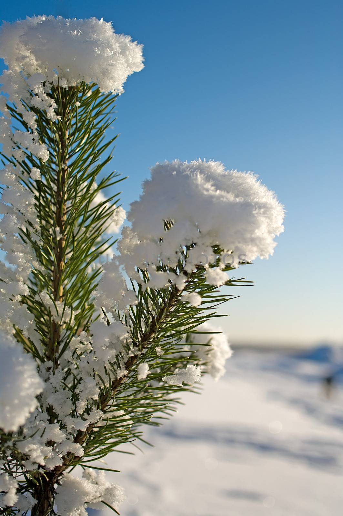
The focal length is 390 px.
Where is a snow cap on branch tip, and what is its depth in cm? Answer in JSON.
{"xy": [206, 211], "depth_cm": 23.5}
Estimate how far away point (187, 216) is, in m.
0.243
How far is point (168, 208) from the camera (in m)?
0.244
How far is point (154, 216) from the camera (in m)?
0.245
